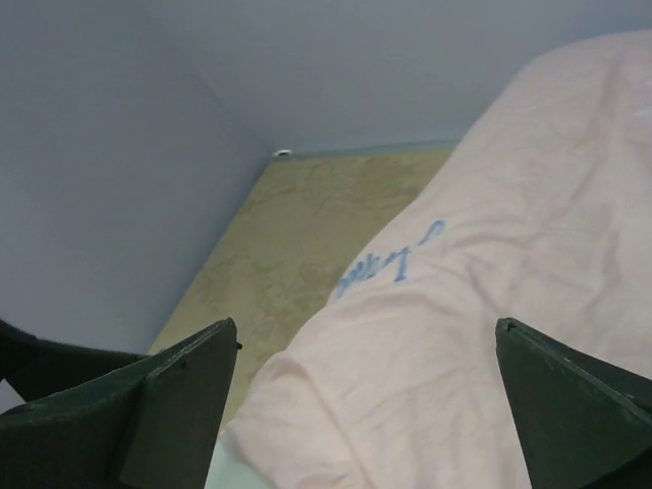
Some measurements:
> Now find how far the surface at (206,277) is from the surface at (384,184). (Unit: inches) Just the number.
14.5
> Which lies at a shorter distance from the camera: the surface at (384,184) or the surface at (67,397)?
surface at (67,397)
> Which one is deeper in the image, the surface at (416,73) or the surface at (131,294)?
surface at (131,294)
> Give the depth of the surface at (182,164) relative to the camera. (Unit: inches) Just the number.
33.3
